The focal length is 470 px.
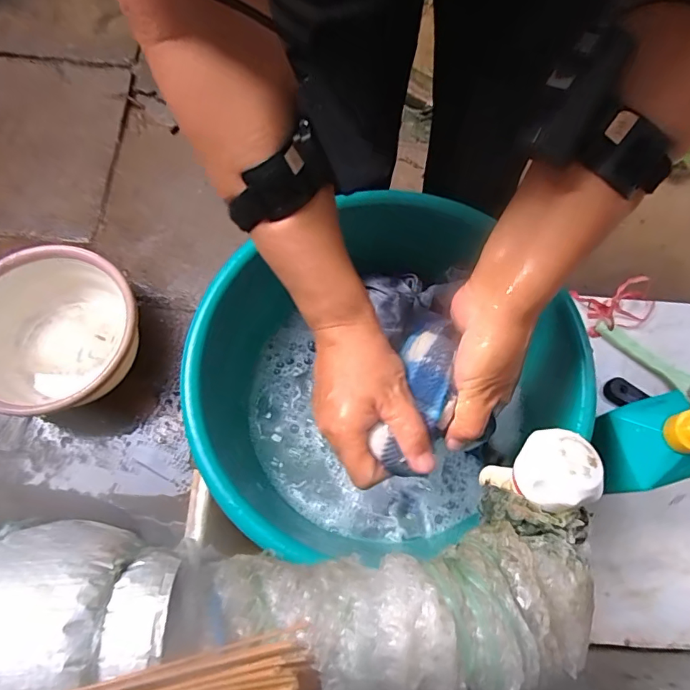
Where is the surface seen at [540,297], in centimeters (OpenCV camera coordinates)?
(13.3, -3.1, 30.9)

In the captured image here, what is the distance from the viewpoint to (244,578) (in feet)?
0.674

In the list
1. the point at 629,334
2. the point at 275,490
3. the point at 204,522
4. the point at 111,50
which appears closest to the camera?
the point at 275,490

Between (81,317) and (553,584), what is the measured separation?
1.112m

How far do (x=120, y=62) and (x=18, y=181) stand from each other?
41.8cm

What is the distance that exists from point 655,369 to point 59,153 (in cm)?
146.0

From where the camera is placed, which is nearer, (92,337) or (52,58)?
(92,337)

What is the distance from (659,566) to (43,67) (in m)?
1.801

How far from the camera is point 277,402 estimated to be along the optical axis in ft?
1.650

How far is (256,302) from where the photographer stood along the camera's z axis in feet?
1.560

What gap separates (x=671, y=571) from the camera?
0.536 metres

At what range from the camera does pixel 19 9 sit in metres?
1.529

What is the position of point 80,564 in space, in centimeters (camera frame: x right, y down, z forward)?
(-10.9, 9.2, 19.3)

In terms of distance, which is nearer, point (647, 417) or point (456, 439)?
point (456, 439)

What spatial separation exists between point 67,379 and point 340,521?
864 mm

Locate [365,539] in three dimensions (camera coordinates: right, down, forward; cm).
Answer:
(2.2, 19.4, 44.3)

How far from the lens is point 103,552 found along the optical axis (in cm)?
20.3

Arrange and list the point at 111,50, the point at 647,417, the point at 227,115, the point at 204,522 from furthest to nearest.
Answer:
the point at 111,50 > the point at 204,522 > the point at 647,417 > the point at 227,115

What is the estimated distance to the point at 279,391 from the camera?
20.04 inches

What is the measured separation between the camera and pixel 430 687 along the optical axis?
0.188 m

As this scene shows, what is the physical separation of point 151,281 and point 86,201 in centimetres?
32.1

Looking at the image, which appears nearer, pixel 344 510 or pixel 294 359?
pixel 344 510

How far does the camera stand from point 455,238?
49.9 cm
